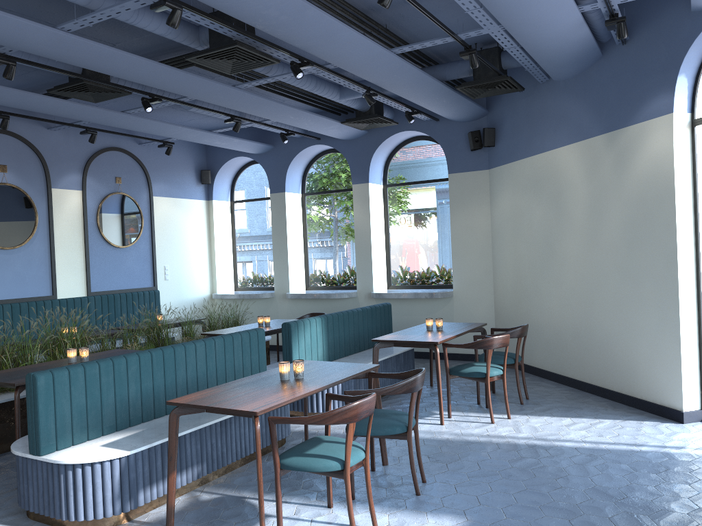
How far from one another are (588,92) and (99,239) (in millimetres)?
6907

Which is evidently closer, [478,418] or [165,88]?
[478,418]

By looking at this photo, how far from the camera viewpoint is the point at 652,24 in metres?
5.39

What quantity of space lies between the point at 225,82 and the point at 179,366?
4573mm

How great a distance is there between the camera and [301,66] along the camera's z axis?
577 centimetres

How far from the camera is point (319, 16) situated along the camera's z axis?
4.70m

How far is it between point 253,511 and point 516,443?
2.24 m

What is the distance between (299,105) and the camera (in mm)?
9310

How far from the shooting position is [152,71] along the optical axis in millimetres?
5794

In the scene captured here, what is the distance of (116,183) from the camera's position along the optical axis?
9.30 m

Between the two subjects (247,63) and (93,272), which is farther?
(93,272)

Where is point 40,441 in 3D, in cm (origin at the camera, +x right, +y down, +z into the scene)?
(-186, 107, 365)

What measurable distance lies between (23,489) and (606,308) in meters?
5.29

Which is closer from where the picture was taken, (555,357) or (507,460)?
(507,460)

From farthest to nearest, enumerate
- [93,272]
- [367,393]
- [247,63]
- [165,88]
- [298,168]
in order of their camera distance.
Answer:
[298,168] > [93,272] > [165,88] > [247,63] > [367,393]

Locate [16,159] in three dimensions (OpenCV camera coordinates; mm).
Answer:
(-4377, -1360, 7963)

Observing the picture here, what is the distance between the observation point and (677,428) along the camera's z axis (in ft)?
16.8

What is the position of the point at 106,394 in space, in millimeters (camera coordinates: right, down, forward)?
(-1629, 875, 4051)

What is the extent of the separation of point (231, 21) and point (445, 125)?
4.16 m

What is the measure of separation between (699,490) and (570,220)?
3.43 metres

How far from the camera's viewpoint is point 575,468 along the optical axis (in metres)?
4.31

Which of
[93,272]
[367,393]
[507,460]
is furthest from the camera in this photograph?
[93,272]

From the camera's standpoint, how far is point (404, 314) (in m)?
9.14
